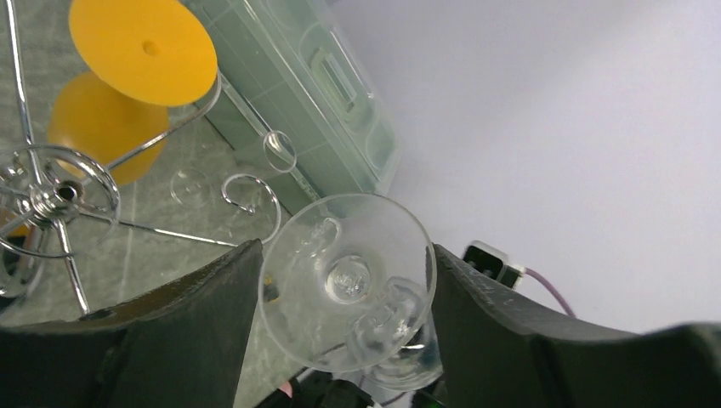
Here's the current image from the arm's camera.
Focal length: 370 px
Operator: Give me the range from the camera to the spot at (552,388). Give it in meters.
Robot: 0.058 m
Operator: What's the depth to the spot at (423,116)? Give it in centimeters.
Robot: 73.5 cm
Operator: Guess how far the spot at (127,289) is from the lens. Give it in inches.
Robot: 18.8 in
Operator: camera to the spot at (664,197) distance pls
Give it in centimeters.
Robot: 55.2 cm
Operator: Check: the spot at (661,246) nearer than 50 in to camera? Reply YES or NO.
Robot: YES
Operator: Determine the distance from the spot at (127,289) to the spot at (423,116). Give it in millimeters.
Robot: 581 mm
